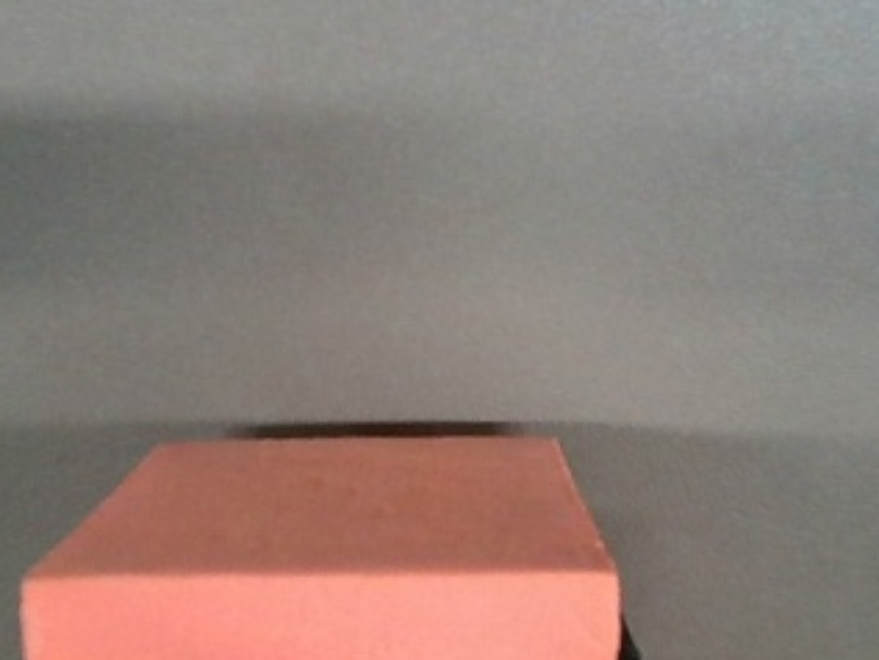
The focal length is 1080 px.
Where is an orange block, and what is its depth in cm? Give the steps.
Position in the image: (314, 650)
Edge pixels: (26, 651), (616, 651)
Span in pixels = 616 - 26 = 590 px
Actual span ≈ 6.0 cm
Distance from the camera = focal length · actual span / span in pixels = 1080 · 6.0 / 590 = 11.0 cm
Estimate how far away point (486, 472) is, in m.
0.146
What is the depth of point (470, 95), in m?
0.171
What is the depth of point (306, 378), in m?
0.181
